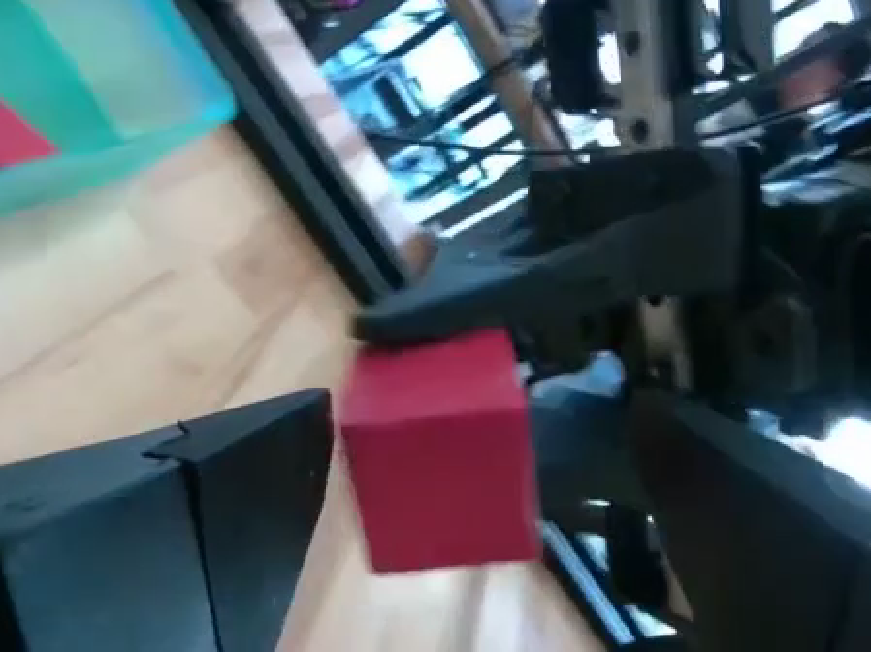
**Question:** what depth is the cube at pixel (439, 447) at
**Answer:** Roughly 9.5 centimetres

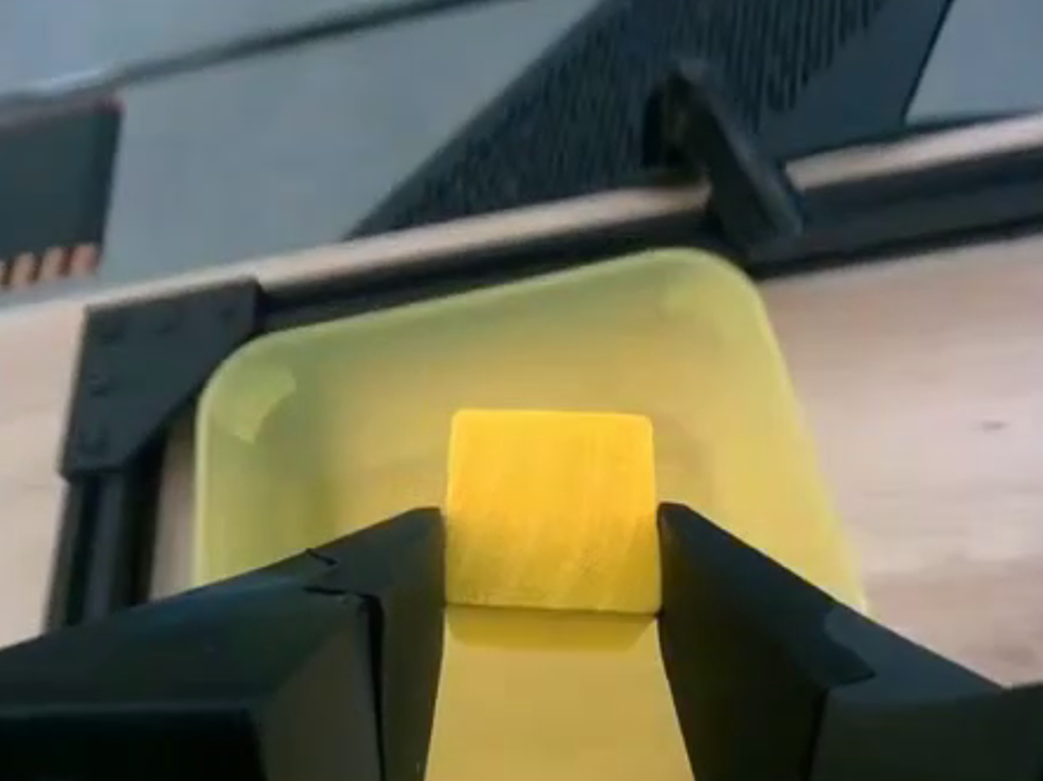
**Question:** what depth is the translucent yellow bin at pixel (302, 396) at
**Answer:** Roughly 19.6 centimetres

